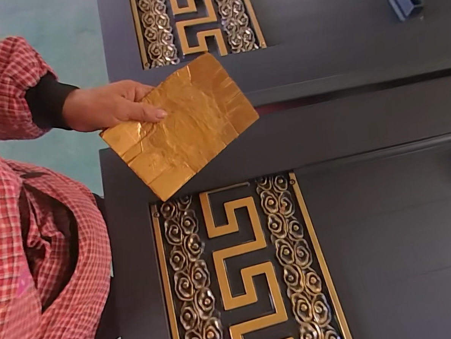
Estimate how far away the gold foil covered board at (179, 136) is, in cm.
35.5
